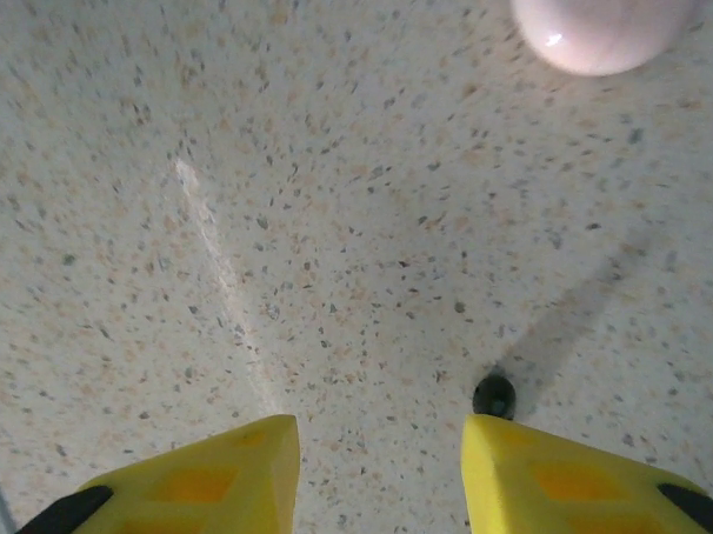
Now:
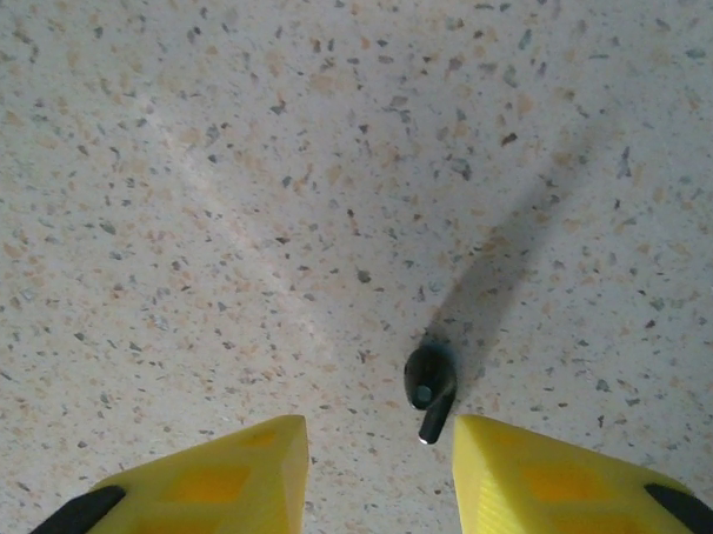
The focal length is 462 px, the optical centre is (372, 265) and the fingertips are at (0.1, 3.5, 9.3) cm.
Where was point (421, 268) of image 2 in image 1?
[506, 310]
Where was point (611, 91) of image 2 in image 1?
[669, 209]
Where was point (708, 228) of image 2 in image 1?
out of view
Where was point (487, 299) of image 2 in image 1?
[552, 345]
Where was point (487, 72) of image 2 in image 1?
[587, 178]
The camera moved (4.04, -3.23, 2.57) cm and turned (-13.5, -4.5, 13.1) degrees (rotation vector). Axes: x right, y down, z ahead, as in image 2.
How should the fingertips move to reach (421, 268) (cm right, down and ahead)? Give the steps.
In image 1: (506, 310)
Lens distortion: small
Without the rotation = (506, 310) rotated by (13.5, 4.5, -13.1) degrees = (543, 164)
Shift in x = 543 - 421 = 122 px
Pixels from centre = 543 - 372 = 171 px
Depth = (focal length * move right - pixels from centre * move ahead) / shift = (462 * 4.04 - 171 * 2.57) / 122 = (1866.48 - 439.47) / 122 = 1427.01 / 122 = 11.7 cm
Right of the camera = (x - centre x) * depth / focal length = (421 - 372) * 11.7 / 462 = 1.2 cm
Down from the camera = (y - centre y) * depth / focal length = (268 - 265) * 11.7 / 462 = 0.1 cm
From the fingertips = (right, down, depth) - fingertips = (1.2, 0.1, 11.7) - (0.1, 3.5, 9.3) = (1.1, -3.4, 2.4) cm
Would the fingertips close on that exact spot? no
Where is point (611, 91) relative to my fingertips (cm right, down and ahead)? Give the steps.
In image 1: (669, 209)
Lens distortion: small
Without the rotation = (669, 209) rotated by (13.5, 4.5, -13.1) degrees = (713, 5)
Shift in x = 713 - 611 = 102 px
Pixels from centre = 713 - 372 = 341 px
Depth = (focal length * move right - pixels from centre * move ahead) / shift = (462 * 4.04 - 341 * 2.57) / 102 = (1866.48 - 876.37) / 102 = 990.11 / 102 = 9.7 cm
Right of the camera = (x - centre x) * depth / focal length = (611 - 372) * 9.7 / 462 = 5.0 cm
Down from the camera = (y - centre y) * depth / focal length = (91 - 265) * 9.7 / 462 = -3.7 cm
From the fingertips = (right, down, depth) - fingertips = (5.0, -3.7, 9.7) - (0.1, 3.5, 9.3) = (4.9, -7.2, 0.4) cm
Would the fingertips close on that exact spot? no
